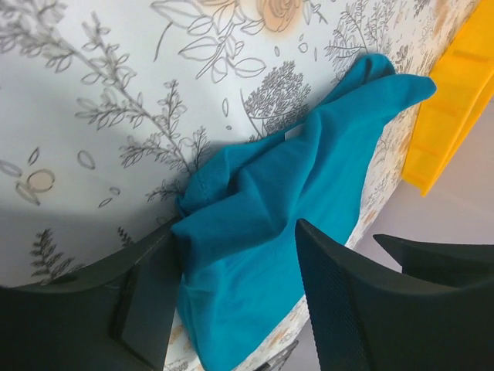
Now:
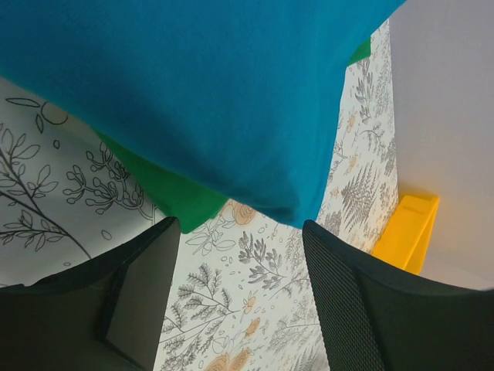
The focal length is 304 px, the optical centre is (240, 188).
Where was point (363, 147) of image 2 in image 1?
out of view
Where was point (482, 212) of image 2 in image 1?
out of view
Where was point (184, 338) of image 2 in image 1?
out of view
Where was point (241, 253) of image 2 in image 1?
out of view
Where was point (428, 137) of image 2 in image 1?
out of view
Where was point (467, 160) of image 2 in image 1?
out of view
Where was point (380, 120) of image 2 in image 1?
out of view
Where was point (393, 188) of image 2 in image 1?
out of view
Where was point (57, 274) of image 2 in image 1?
on the gripper
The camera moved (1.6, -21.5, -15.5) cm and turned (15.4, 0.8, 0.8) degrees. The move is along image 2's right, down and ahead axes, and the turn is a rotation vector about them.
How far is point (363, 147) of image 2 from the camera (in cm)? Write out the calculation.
Match in image 1: out of view, so can't triangulate
Depth by eye ≈ 35.5 cm
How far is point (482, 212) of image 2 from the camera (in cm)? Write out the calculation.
Match in image 1: out of view, so can't triangulate
Depth by eye ≈ 55.7 cm
